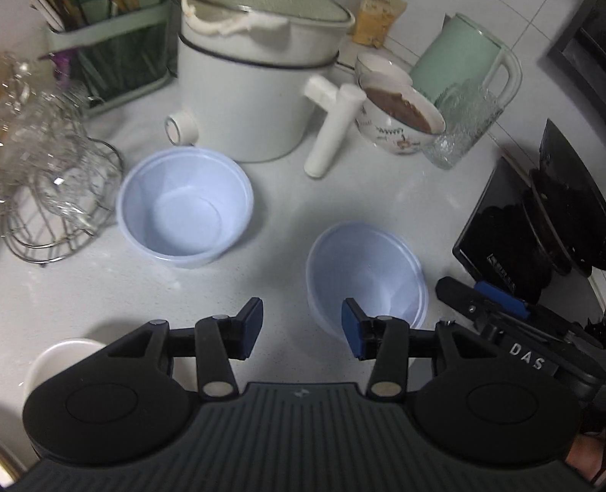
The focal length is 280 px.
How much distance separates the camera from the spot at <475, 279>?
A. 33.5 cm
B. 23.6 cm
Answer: A
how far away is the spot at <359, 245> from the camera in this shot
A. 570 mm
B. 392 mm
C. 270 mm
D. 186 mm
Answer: C
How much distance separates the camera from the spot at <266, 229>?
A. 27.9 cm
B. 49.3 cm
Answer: A
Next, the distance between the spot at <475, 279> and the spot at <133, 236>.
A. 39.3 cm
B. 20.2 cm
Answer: A
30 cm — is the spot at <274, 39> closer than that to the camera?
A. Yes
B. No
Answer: A
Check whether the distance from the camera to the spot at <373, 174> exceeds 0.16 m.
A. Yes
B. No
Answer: A
